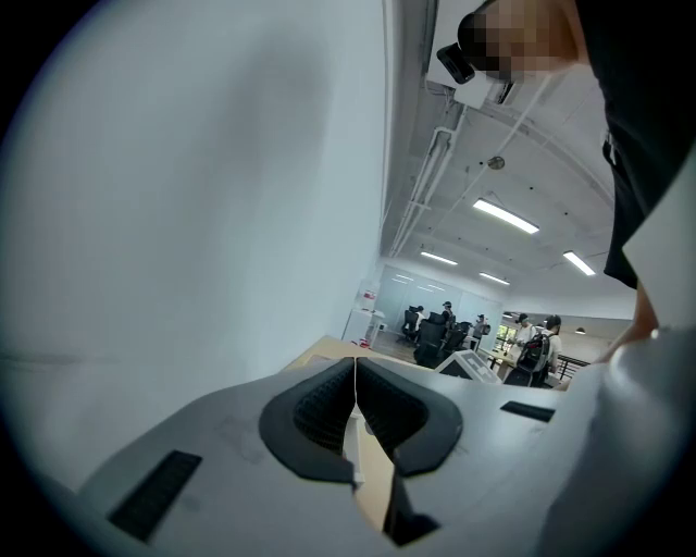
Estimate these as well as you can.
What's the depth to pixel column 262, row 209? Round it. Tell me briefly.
The z-distance from the camera to pixel column 262, row 209 is 0.25 m.

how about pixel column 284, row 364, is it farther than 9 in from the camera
Yes.

